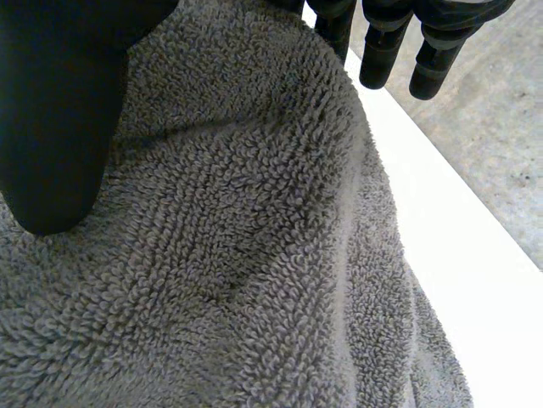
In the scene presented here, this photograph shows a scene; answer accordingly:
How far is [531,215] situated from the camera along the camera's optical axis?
0.551m

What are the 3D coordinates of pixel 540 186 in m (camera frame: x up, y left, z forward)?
(0.024, -0.443, 0.538)

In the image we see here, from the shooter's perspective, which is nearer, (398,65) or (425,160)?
(425,160)

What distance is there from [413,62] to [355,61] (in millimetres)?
112

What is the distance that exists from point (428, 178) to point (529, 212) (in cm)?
21.7

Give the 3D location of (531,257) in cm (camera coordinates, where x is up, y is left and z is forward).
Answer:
(-9.4, -44.2, 55.7)

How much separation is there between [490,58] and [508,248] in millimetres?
319

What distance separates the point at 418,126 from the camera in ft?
2.145

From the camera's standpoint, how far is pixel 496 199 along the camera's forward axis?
1.908 ft

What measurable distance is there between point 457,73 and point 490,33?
73 mm

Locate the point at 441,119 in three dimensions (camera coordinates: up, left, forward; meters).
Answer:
(0.154, -0.326, 0.625)

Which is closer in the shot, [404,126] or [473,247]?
[473,247]

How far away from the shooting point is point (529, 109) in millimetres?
536

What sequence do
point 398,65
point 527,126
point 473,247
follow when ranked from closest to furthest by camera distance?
1. point 473,247
2. point 527,126
3. point 398,65

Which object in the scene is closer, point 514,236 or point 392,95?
point 514,236

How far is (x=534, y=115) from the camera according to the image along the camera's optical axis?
532 millimetres

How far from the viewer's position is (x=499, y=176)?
57.5 centimetres

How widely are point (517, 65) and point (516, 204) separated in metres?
0.227

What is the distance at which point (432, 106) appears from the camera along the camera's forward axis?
63.3 cm

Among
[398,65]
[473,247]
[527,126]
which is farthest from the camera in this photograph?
[398,65]

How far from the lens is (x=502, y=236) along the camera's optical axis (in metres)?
0.536

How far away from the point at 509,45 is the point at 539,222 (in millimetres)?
294

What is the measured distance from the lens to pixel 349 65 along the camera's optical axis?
0.640 m
